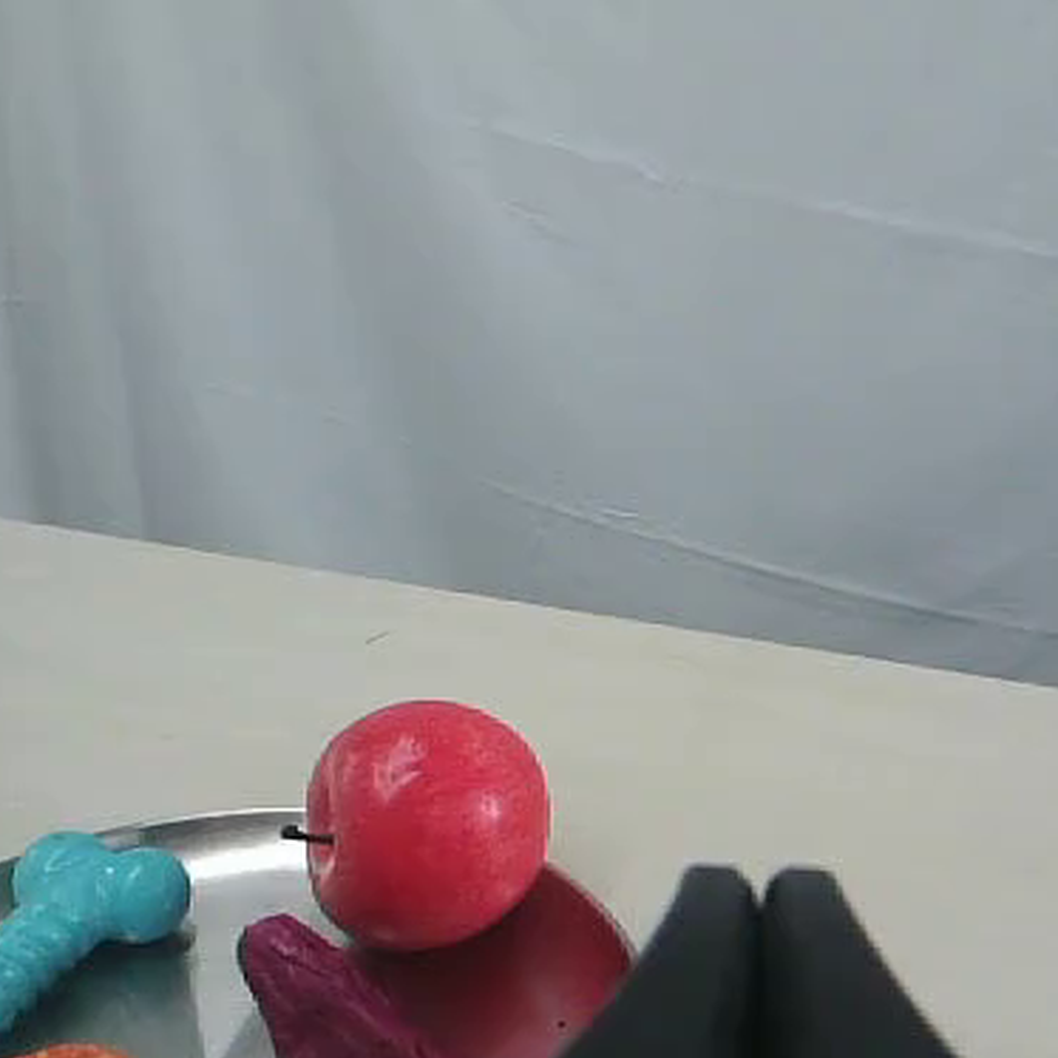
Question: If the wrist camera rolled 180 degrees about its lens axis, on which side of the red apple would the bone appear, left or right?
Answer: right

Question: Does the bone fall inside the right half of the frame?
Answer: no

